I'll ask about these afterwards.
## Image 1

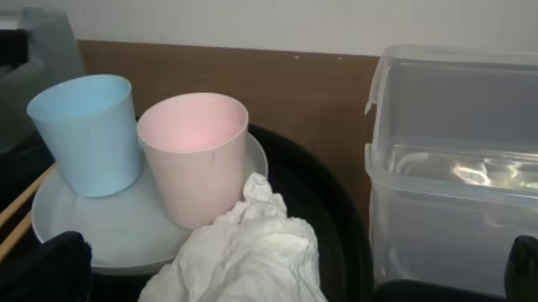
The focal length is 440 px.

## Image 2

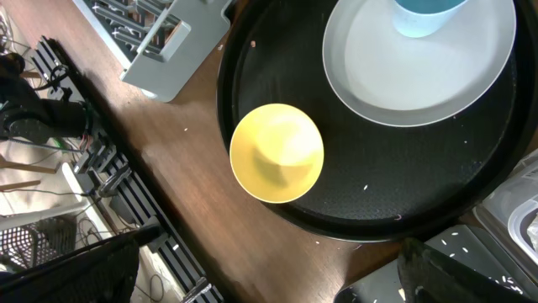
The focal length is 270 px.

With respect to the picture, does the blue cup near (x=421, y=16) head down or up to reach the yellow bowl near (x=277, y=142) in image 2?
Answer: down
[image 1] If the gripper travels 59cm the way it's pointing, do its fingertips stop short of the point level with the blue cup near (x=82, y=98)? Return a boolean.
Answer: false
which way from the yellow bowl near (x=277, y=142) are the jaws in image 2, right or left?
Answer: left
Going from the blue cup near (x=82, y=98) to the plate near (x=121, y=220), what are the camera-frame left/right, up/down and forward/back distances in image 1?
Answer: right by 4.0cm, down by 9.7cm, back by 1.9cm
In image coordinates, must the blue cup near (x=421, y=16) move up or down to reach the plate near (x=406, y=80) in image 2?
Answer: down
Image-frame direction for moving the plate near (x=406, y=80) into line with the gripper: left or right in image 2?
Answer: left
